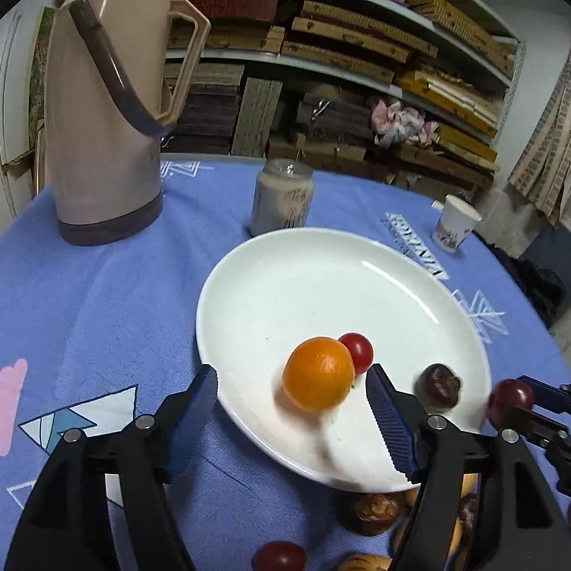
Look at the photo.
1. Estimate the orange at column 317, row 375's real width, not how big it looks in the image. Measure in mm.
roughly 41 mm
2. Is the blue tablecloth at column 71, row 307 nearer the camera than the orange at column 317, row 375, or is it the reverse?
the orange
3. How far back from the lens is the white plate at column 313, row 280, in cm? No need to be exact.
roughly 27 cm
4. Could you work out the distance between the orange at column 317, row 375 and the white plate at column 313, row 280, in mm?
roughly 138 mm
